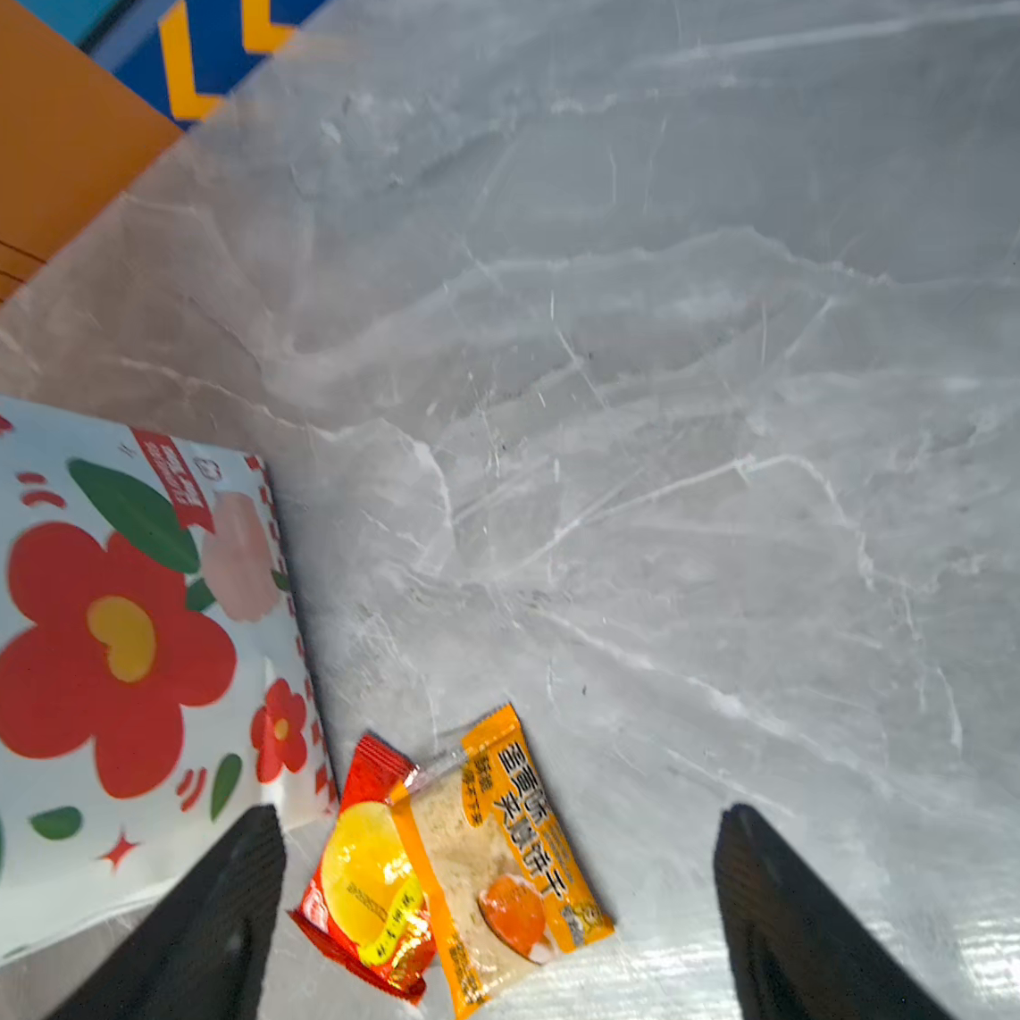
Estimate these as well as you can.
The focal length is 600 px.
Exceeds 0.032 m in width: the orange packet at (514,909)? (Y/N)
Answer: Y.
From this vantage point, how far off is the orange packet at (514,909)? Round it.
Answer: The depth is 0.26 m.
